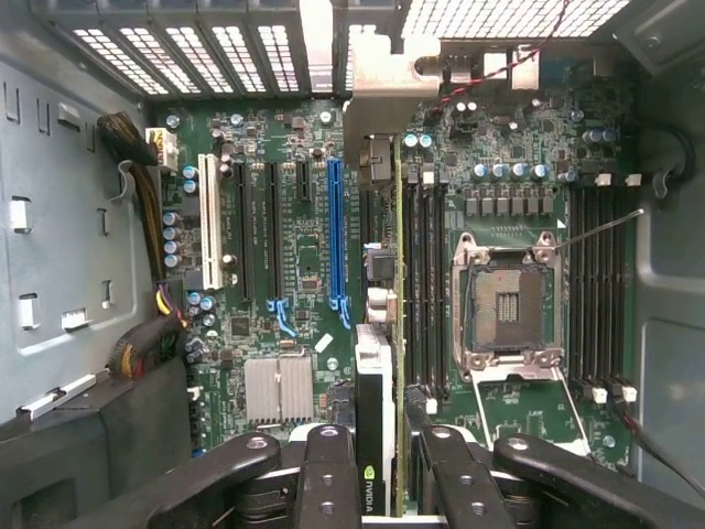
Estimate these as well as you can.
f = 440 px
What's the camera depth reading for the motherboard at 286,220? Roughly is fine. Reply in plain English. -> Its depth is about 290 mm.
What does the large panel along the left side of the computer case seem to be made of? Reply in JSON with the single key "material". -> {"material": "metal"}
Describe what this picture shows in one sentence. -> A black two-fingered gripper holds a graphics card upright inside an open computer case, above a green motherboard with an empty processor socket.
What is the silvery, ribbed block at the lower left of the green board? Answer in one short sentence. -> It is a finned heatsink.
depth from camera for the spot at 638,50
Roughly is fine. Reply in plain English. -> That's 238 mm.
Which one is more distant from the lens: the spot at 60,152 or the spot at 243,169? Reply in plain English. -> The spot at 243,169 is the more distant one.
